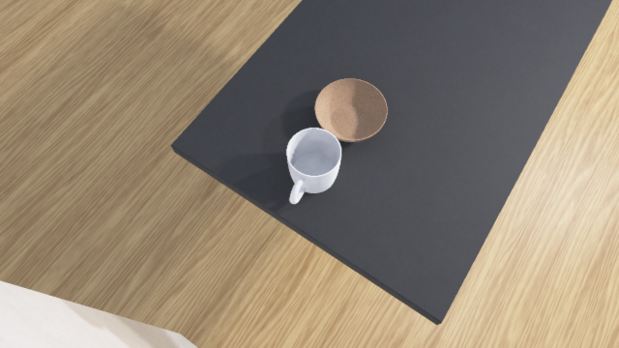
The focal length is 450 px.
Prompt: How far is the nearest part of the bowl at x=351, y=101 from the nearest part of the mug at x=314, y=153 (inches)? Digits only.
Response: 0.6

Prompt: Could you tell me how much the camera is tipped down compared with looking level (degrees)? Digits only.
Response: 66

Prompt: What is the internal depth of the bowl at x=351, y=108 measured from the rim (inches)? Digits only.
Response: 1.5

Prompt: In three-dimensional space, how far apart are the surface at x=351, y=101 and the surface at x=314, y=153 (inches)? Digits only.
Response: 4.7

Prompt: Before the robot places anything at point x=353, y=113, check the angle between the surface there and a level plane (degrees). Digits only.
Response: 0

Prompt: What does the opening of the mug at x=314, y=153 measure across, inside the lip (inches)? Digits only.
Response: 3.1

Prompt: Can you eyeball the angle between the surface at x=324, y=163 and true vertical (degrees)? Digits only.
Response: 89

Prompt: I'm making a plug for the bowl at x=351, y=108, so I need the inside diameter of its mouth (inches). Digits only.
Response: 4.7

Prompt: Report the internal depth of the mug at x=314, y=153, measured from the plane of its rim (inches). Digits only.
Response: 2.9

